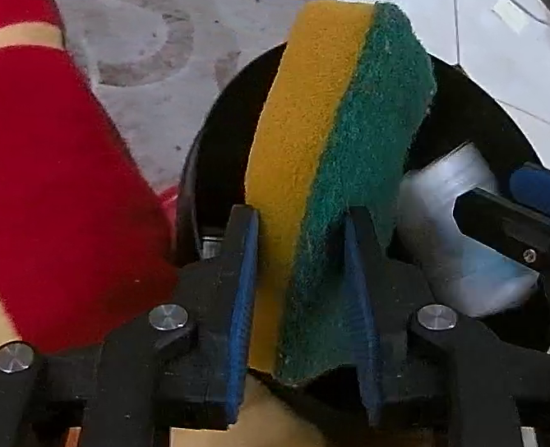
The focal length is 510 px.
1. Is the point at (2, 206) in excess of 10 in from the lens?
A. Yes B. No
B
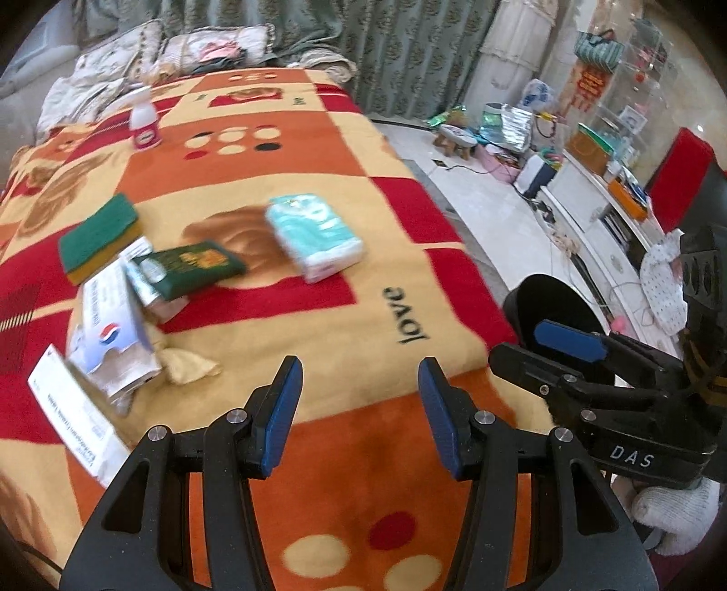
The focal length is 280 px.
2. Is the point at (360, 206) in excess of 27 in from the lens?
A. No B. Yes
A
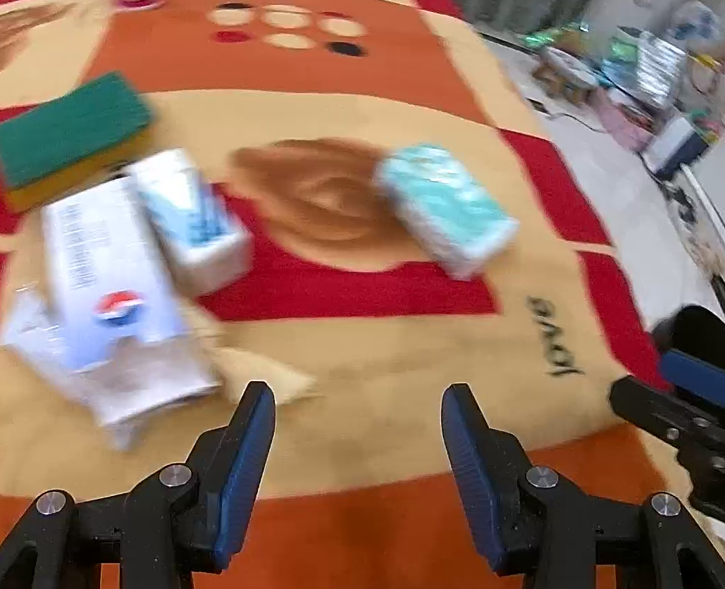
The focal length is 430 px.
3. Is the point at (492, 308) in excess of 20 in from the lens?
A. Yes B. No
B
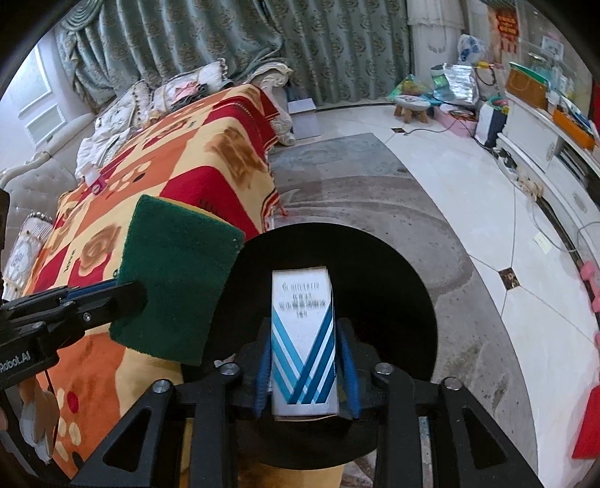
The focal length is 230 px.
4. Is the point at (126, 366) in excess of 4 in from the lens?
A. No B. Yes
B
